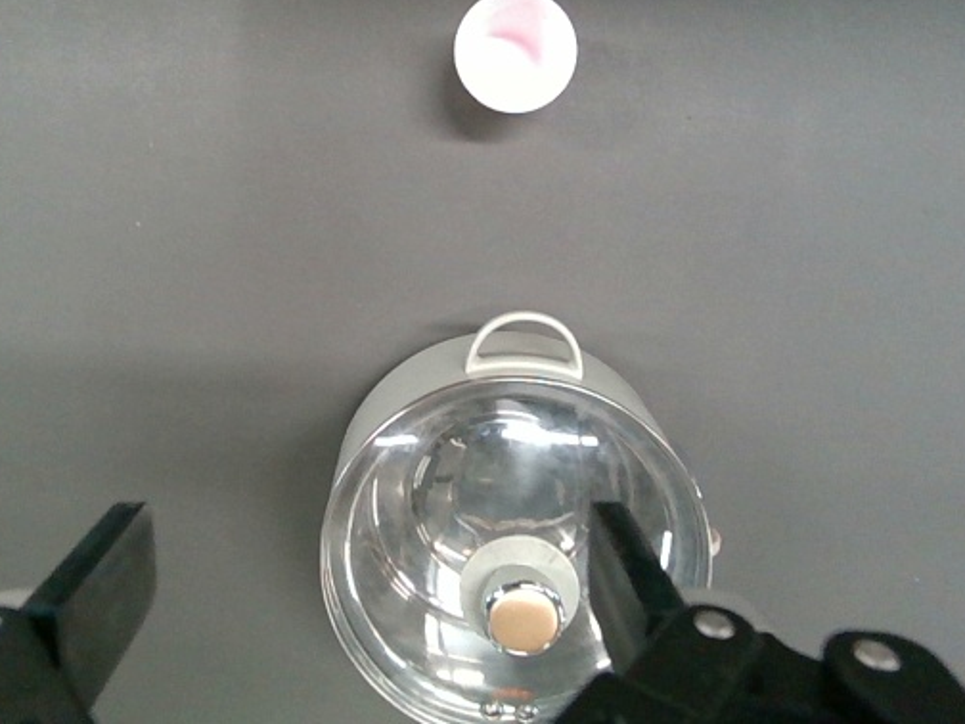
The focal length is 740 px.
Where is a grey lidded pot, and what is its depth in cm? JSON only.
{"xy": [525, 552], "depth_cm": 41.2}
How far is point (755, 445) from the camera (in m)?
0.577
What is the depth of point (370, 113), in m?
0.556
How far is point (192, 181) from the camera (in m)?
0.566
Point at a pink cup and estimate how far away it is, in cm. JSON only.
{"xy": [516, 50], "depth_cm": 52.9}
